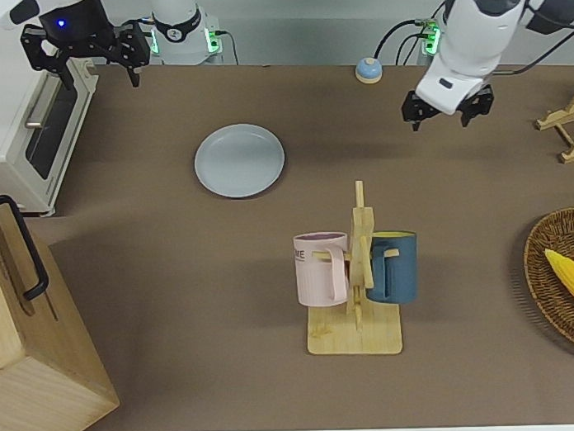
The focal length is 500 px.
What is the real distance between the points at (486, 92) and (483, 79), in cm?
11.1
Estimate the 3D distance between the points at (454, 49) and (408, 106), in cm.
17.2
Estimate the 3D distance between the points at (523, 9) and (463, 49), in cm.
10.5
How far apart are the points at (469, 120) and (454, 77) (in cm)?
20.0
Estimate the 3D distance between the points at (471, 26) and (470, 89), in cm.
11.4
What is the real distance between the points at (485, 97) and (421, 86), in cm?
16.4
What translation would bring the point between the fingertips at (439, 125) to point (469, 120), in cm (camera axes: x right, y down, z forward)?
5.1, -0.6, -2.2
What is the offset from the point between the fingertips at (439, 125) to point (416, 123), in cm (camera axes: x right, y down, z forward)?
-4.8, -0.1, -2.9
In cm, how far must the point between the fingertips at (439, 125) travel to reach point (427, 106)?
7.2
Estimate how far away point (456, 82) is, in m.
0.734
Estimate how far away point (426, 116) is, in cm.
86.8
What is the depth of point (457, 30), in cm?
67.2
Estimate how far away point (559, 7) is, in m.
0.681
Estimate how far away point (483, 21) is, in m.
0.634
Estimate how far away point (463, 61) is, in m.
0.709
